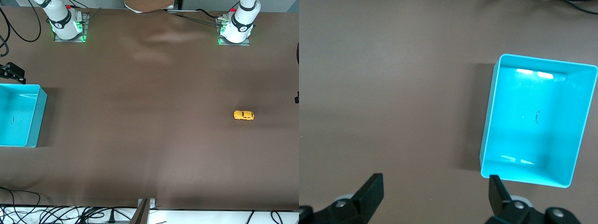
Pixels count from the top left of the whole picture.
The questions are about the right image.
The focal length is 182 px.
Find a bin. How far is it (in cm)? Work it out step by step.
Location: (488, 121)
Edge pixels: (528, 183), (547, 59)
Size in pixels = sqrt((547 - 528)^2 + (183 - 59)^2) = 125 px
Actual size ≈ 31.8 cm
Depth = focal length * actual size / size in pixels = 182 * 31.8 / 125 = 46.3 cm
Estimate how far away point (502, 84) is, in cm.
54.2
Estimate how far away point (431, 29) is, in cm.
52.6
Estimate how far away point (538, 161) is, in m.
0.573
